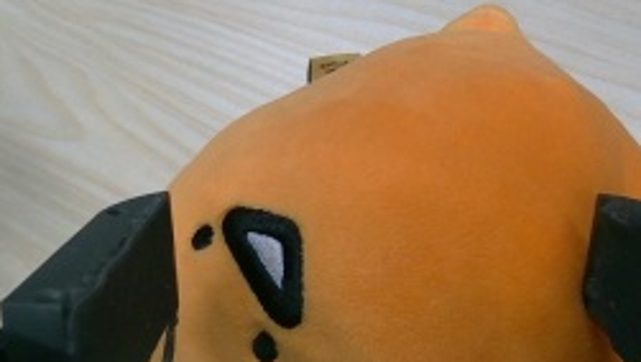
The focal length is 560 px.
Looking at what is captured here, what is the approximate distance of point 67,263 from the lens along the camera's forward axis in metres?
0.072

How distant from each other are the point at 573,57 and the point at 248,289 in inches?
7.55

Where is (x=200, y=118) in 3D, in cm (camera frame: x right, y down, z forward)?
(-5.3, -2.8, 25.0)

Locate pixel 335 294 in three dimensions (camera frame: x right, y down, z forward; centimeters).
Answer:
(0.2, 1.8, 8.9)

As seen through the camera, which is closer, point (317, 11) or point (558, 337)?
point (558, 337)

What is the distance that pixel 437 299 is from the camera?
0.088 meters

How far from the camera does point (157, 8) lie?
0.283m

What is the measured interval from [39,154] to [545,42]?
23.1cm

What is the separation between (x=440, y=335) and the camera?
0.087 m

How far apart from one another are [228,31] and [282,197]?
0.631 feet

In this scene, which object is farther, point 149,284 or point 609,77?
point 609,77

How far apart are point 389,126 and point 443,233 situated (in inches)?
0.81

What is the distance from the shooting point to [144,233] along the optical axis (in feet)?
0.270

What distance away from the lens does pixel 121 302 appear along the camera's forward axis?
0.075 meters

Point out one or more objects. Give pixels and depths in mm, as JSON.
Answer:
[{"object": "toy", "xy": [417, 263], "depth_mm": 88}]

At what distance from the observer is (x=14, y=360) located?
0.064 meters

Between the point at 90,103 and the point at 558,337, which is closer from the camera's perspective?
the point at 558,337

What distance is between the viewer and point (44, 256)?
0.234m
